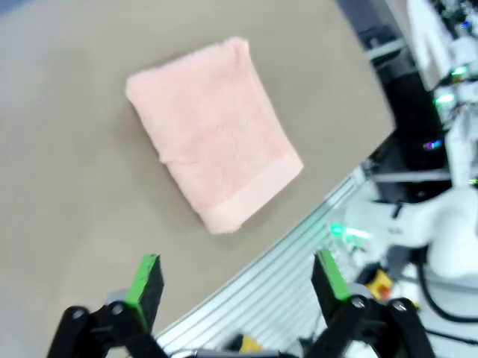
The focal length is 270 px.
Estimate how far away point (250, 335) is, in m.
0.62
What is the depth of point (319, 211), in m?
0.74
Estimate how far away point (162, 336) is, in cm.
51.0
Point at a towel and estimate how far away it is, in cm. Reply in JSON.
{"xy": [203, 106], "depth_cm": 36.4}
